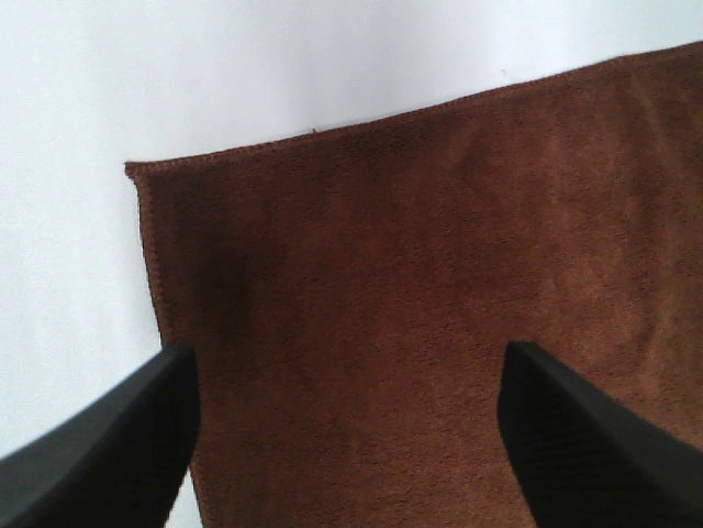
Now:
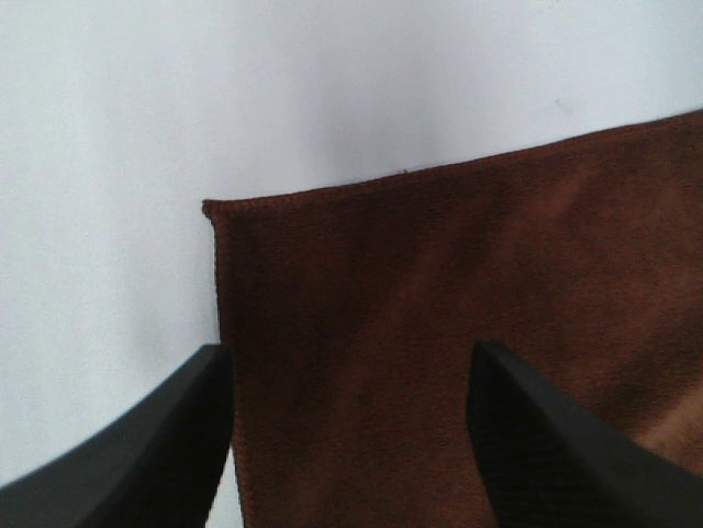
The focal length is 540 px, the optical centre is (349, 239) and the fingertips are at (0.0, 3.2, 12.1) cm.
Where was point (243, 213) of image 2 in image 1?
[164, 173]
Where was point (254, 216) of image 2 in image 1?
[174, 175]
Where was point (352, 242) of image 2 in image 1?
[266, 195]
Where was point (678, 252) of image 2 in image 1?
[559, 195]
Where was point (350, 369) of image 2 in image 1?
[274, 307]
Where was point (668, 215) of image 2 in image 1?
[551, 162]
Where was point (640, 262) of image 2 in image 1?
[526, 204]
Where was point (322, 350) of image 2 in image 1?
[246, 293]
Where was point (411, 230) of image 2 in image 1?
[320, 183]
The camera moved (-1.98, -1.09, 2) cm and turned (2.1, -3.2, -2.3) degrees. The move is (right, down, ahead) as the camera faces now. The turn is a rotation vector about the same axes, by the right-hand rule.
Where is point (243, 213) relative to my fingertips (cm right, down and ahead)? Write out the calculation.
In image 1: (164, 173)
Lens distortion: small
Without the rotation = (164, 173) rotated by (-2.1, 3.2, 2.3) degrees = (200, 187)
Shift in x = 200 - 243 = -43 px
Pixels from centre = 200 - 349 = -149 px
Depth = (focal length * move right - pixels from centre * move ahead) / shift = (540 * (-1.98) - (-149) * 2) / (-43) = (-1069.2 - (-298)) / (-43) = -771.2 / (-43) = 17.9 cm
Right of the camera = (x - centre x) * depth / focal length = (243 - 349) * 17.9 / 540 = -3.5 cm
Down from the camera = (y - centre y) * depth / focal length = (213 - 239) * 17.9 / 540 = -0.9 cm
From the fingertips = (right, down, depth) - fingertips = (-3.5, -0.9, 17.9) - (0.0, 3.2, 12.1) = (-3.5, -4.1, 5.8) cm
Would the fingertips close on that exact spot? no
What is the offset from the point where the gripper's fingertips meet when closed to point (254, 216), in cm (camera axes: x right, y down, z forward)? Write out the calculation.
In image 1: (174, 175)
Lens distortion: small
Without the rotation = (174, 175) rotated by (-2.1, 3.2, 2.3) degrees = (210, 190)
Shift in x = 210 - 254 = -44 px
Pixels from centre = 210 - 349 = -139 px
Depth = (focal length * move right - pixels from centre * move ahead) / shift = (540 * (-1.98) - (-139) * 2) / (-44) = (-1069.2 - (-278)) / (-44) = -791.2 / (-44) = 18.0 cm
Right of the camera = (x - centre x) * depth / focal length = (254 - 349) * 18.0 / 540 = -3.2 cm
Down from the camera = (y - centre y) * depth / focal length = (216 - 239) * 18.0 / 540 = -0.8 cm
From the fingertips = (right, down, depth) - fingertips = (-3.2, -0.8, 18.0) - (0.0, 3.2, 12.1) = (-3.2, -4.0, 5.9) cm
Would the fingertips close on that exact spot? no
